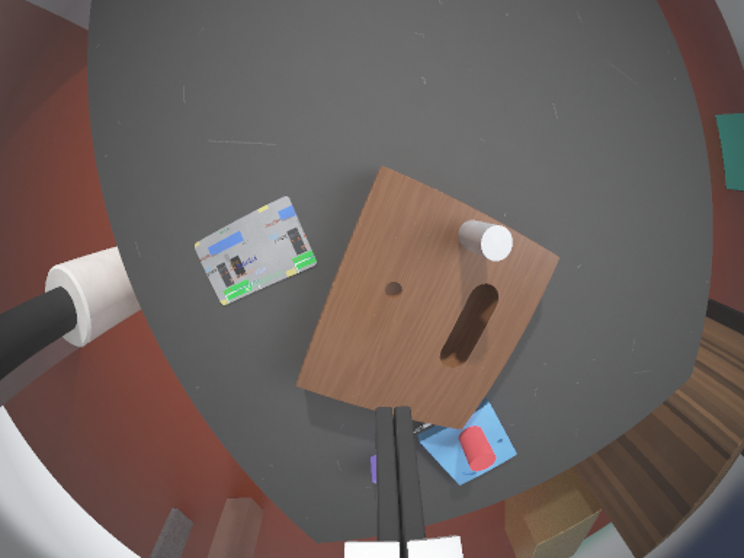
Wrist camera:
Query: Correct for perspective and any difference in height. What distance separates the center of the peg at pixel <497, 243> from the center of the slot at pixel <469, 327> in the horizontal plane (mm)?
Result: 65
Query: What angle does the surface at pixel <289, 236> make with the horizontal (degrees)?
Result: 0
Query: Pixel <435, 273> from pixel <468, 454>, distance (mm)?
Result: 169
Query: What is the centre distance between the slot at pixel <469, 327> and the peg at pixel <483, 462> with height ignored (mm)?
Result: 131
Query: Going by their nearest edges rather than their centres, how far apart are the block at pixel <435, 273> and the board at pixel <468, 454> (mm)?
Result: 7
